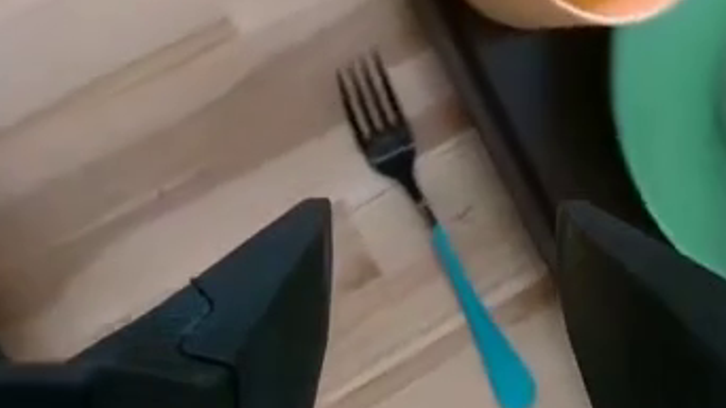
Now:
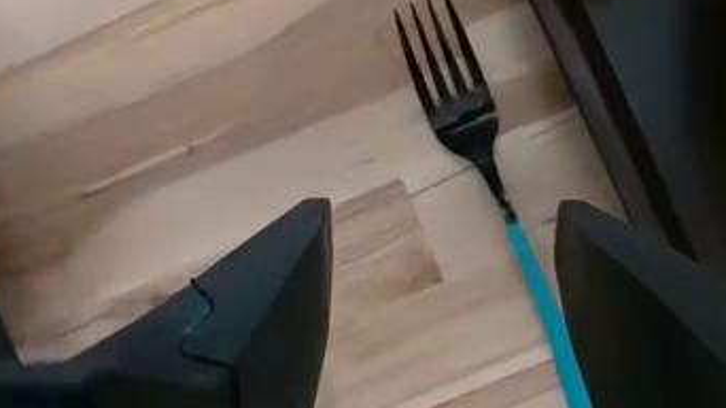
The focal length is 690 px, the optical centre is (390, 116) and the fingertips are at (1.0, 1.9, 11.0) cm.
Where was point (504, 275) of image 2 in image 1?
[428, 265]
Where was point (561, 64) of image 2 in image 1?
[462, 100]
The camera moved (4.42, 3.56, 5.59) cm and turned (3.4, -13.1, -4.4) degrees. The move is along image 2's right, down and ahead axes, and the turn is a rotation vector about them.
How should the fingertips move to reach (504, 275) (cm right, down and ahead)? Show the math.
Same point in image 1: (428, 265)
Lens distortion: small
Corrected for the turn = (428, 265) rotated by (-3.4, 13.1, 4.4) degrees = (579, 324)
Parallax in x = 579 − 504 = 75 px
Pixels from centre = 579 − 390 = 189 px
Depth = (focal length × move right − pixels from centre × move ahead) / parallax = (690 × 4.42 − 189 × 5.59) / 75 = (3049.8 − 1056.51) / 75 = 1993.29 / 75 = 26.6 cm
Right of the camera = (x − centre x) × depth / focal length = (504 − 390) × 26.6 / 690 = 4.4 cm
Down from the camera = (y − centre y) × depth / focal length = (275 − 116) × 26.6 / 690 = 6.1 cm
From the fingertips = (right, down, depth) − fingertips = (4.4, 6.1, 26.6) − (1.0, 1.9, 11.0) = (3.4, 4.2, 15.6) cm
Would closing now pinch that exact spot? no
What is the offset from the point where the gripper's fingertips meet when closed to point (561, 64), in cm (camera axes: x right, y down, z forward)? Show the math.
Same point in image 1: (462, 100)
Lens distortion: small
Corrected for the turn = (462, 100) rotated by (-3.4, 13.1, 4.4) degrees = (628, 154)
Parallax in y = 154 − 64 = 90 px
Pixels from centre = 154 − 116 = 38 px
Depth = (focal length × move down − pixels from centre × move ahead) / parallax = (690 × 3.56 − 38 × 5.59) / 90 = (2456.4 − 212.42) / 90 = 2243.98 / 90 = 24.9 cm
Right of the camera = (x − centre x) × depth / focal length = (561 − 390) × 24.9 / 690 = 6.2 cm
Down from the camera = (y − centre y) × depth / focal length = (64 − 116) × 24.9 / 690 = -1.9 cm
From the fingertips = (right, down, depth) − fingertips = (6.2, -1.9, 24.9) − (1.0, 1.9, 11.0) = (5.2, -3.8, 13.9) cm
Would closing now pinch that exact spot? no
